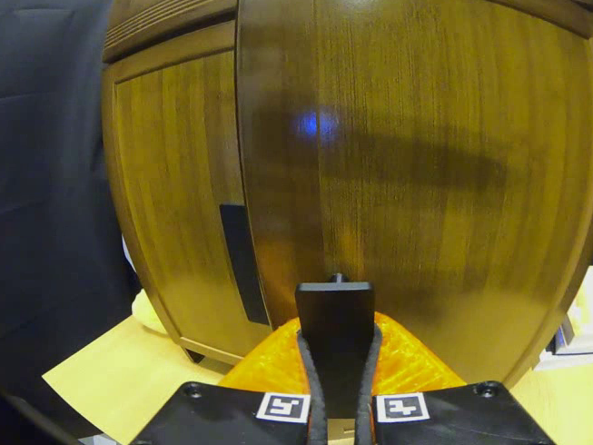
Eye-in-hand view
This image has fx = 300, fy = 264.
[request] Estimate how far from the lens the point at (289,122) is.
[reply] 11.9 cm
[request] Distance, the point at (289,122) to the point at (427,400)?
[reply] 13.0 cm
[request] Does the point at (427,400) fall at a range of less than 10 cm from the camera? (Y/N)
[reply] Y
